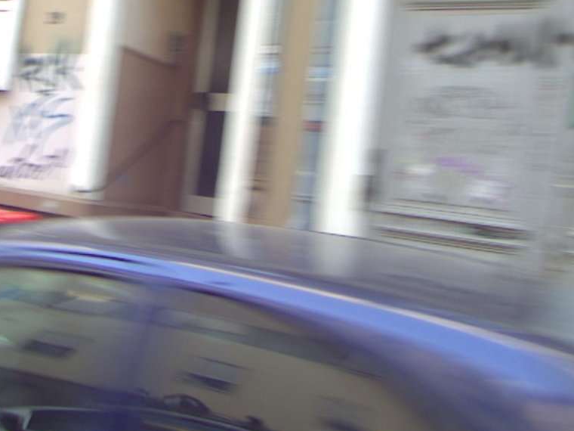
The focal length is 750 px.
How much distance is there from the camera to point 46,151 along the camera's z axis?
235 inches

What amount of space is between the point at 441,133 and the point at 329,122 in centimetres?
70

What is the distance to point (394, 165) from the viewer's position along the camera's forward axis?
16.8 ft

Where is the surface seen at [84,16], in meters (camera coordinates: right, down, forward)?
(-1.64, -1.57, 5.88)

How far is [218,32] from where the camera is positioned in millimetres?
7527

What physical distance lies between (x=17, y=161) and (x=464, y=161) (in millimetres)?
3537

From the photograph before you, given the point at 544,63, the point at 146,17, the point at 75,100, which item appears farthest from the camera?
the point at 146,17

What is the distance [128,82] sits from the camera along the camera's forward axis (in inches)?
242

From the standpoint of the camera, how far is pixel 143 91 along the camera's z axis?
6.33 m

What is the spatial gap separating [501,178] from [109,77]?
300cm

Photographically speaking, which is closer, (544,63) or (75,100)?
(544,63)

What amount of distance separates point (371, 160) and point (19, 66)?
3116 millimetres

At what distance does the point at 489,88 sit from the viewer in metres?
4.93

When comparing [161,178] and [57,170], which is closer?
[57,170]

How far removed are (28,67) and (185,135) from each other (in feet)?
5.22

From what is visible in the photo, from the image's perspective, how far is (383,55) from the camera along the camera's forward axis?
516 centimetres

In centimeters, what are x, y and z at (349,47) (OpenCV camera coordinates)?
(38, -106, 505)

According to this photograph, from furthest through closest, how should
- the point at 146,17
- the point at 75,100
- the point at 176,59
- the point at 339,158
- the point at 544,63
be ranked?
the point at 176,59
the point at 146,17
the point at 75,100
the point at 339,158
the point at 544,63

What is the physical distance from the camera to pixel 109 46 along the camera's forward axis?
229 inches

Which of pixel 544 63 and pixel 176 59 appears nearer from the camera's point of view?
pixel 544 63

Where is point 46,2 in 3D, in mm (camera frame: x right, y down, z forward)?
(-2035, -1743, 6043)

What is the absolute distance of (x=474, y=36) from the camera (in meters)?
5.00

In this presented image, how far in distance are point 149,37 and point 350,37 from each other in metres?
2.07
